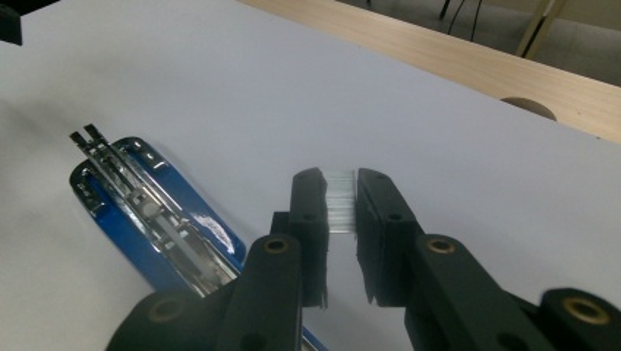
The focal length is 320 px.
Checking: how far is pixel 416,239 from my camera right now? Answer: 7.3 centimetres
Camera-to-pixel 579,139 range? Answer: 21.8 centimetres
How far do you reckon pixel 123,240 is from pixel 27,192? Answer: 10.5 centimetres
Now determine: pixel 123,240 or pixel 588,127, which is farther from the camera? Answer: pixel 588,127
whether pixel 56,321 is farther from the viewer than pixel 27,192
(yes/no) Answer: no
Where along the depth axis is pixel 34,233, counting from the camera? Answer: 20.3 centimetres
